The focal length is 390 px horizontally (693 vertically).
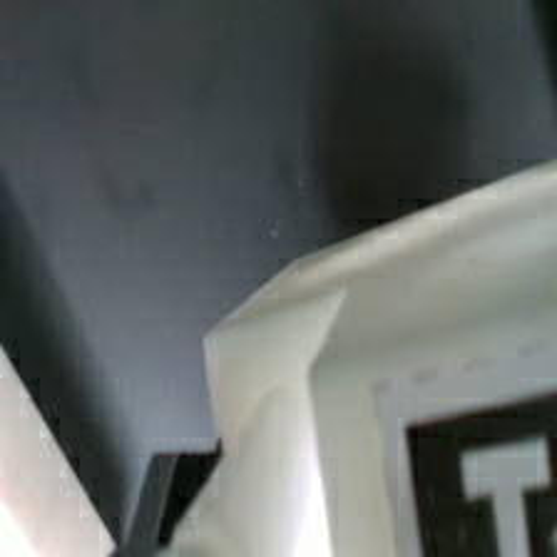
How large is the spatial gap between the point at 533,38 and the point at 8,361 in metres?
0.223

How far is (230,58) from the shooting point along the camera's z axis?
5.58 inches

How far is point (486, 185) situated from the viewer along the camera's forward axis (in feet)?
0.486

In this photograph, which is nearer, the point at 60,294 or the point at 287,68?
the point at 287,68

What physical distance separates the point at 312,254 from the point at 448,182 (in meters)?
0.054

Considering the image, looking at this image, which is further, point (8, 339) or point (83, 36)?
point (8, 339)

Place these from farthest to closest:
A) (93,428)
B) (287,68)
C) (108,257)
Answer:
(93,428), (108,257), (287,68)

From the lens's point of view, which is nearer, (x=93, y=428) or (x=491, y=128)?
(x=491, y=128)

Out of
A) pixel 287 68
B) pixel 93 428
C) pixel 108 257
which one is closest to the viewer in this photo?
pixel 287 68

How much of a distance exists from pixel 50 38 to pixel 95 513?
12.5 cm

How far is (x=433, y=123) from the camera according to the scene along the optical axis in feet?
0.473

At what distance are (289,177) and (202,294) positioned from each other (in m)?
0.046

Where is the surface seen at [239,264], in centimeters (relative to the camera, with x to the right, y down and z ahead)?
(-1.7, -0.2, 16.1)

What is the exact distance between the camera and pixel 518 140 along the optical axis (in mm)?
144

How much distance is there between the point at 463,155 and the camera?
0.146 metres

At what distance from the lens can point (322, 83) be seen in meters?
0.143

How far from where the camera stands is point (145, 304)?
16.7 cm

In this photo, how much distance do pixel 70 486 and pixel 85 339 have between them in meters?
0.045

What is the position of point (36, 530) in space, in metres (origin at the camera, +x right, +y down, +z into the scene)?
(-0.104, 0.061, 0.165)

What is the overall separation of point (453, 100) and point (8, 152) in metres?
0.169

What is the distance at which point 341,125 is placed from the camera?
14.6cm

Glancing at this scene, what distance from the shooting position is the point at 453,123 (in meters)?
0.144

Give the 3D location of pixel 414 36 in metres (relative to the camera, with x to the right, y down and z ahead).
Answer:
(0.046, -0.047, 0.138)
